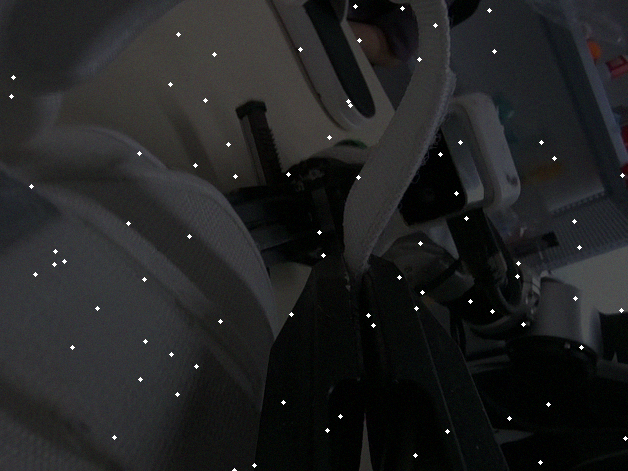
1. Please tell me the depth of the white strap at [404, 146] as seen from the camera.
Looks like 8 centimetres.
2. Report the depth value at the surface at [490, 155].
Estimated at 14 centimetres.
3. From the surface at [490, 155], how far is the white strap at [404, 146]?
approx 8 centimetres
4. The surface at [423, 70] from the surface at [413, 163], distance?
Around 2 centimetres.
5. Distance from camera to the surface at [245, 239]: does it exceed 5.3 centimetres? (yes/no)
yes
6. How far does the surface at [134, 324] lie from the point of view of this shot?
Its depth is about 6 centimetres.
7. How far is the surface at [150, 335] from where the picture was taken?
Close to 7 centimetres.
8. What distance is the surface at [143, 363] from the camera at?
About 6 centimetres.
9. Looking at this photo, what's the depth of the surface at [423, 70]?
Looks like 7 centimetres.
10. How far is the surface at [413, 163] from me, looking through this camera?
7 centimetres, roughly.
